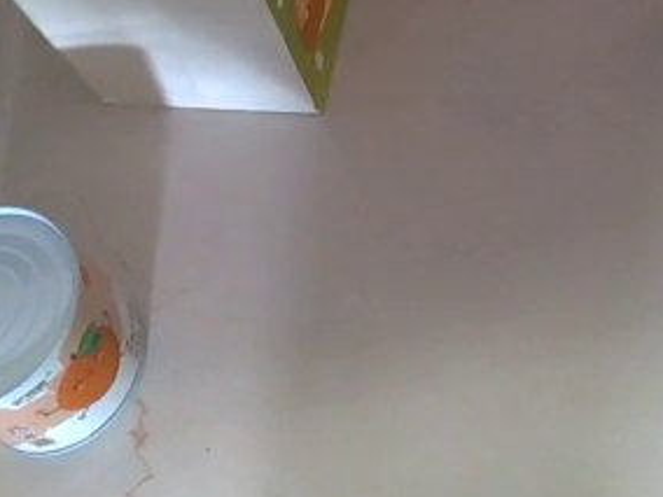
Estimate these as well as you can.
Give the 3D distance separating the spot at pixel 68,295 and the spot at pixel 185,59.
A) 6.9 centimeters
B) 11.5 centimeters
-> B
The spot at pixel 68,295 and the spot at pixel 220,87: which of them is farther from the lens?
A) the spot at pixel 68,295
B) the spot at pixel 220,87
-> B
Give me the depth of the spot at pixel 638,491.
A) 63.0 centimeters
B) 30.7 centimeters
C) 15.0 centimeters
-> B
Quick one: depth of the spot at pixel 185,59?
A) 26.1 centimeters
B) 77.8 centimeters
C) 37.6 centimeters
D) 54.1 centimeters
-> C
